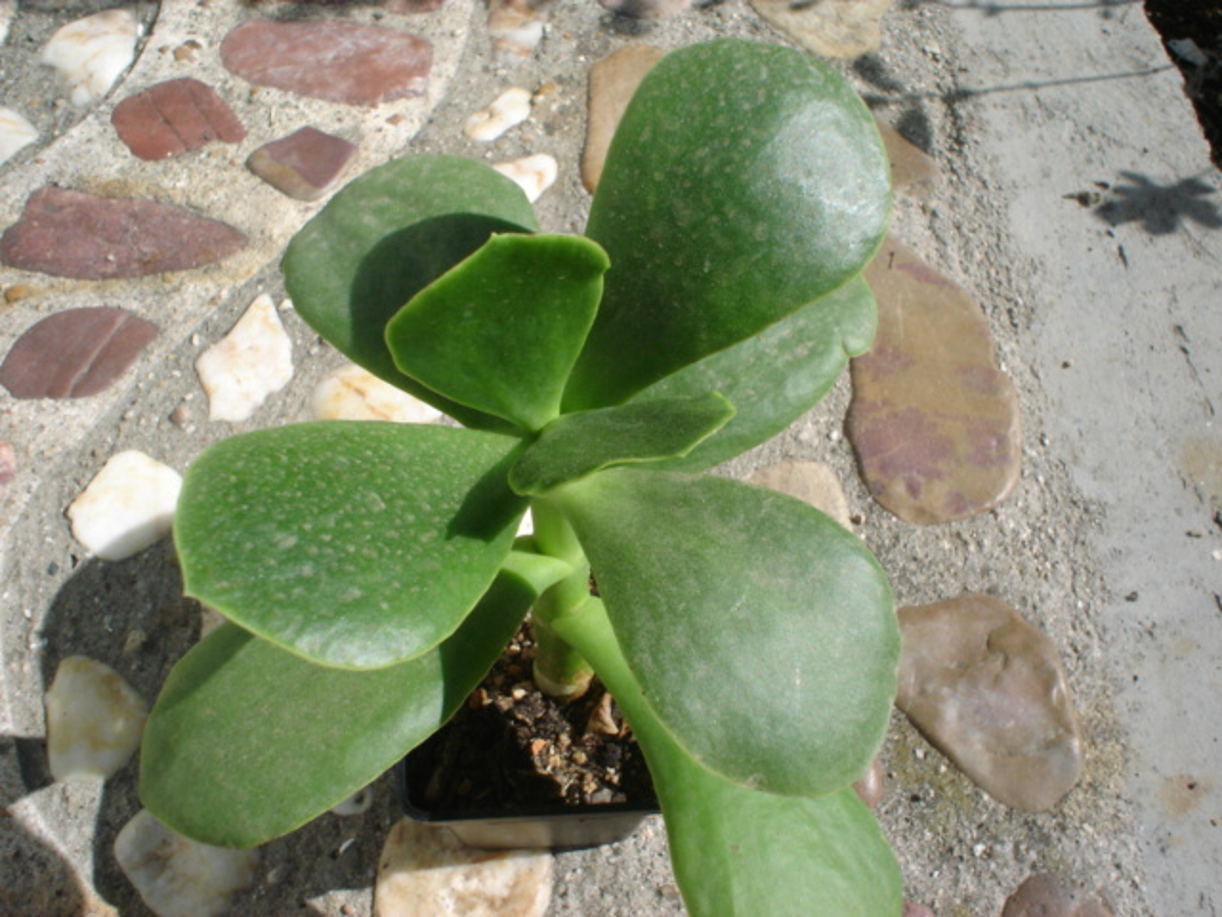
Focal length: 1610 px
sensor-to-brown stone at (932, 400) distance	20.2 in
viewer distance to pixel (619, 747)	16.4 in
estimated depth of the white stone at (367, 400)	19.5 in
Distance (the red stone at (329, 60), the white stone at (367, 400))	5.7 in
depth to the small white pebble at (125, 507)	18.9 in
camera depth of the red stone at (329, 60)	22.3 in
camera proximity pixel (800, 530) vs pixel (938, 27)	pixel (800, 530)
